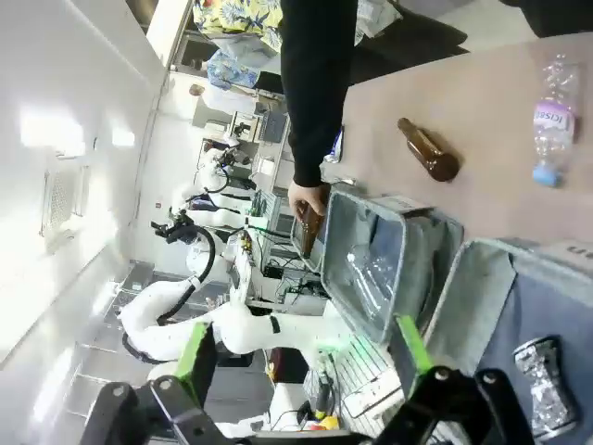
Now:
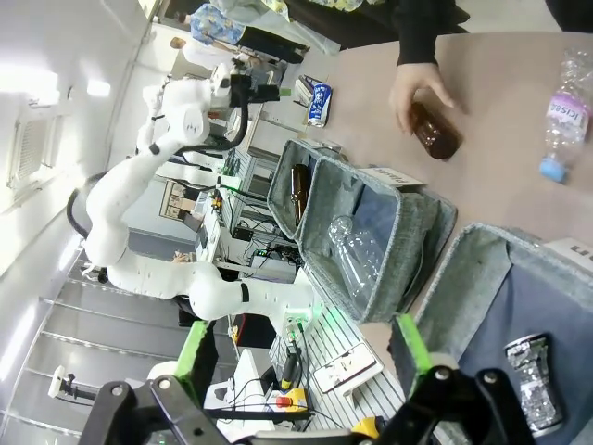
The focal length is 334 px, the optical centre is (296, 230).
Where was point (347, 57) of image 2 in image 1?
[356, 92]
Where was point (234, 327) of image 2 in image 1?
[270, 364]
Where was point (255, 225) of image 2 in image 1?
[285, 263]
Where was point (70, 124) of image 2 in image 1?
[98, 174]
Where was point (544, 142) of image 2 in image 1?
[535, 150]
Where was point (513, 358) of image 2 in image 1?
[521, 362]
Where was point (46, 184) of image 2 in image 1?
[78, 232]
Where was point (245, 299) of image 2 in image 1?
[275, 332]
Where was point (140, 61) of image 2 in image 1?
[162, 110]
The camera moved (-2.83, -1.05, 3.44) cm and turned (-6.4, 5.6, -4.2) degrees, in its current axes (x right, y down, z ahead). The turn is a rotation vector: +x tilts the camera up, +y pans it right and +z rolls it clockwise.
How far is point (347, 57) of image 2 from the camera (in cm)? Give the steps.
In image 1: (356, 92)
Lens distortion: too large to triangulate
Estimated depth: about 90.3 cm
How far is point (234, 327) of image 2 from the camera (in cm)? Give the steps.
In image 1: (270, 364)
Lens distortion: too large to triangulate
Estimated depth: about 240.3 cm
